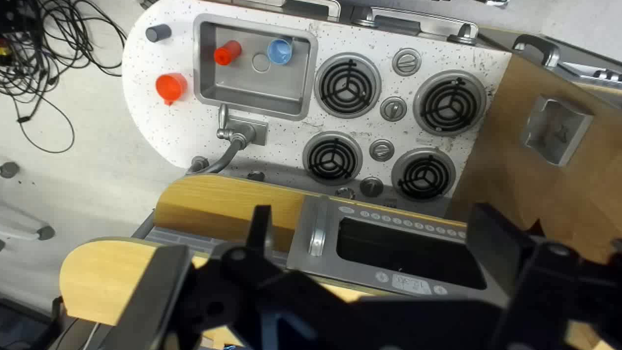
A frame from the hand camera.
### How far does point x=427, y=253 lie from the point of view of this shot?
~46.6 cm

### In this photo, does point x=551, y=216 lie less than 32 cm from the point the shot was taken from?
No

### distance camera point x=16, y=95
~152.8 cm

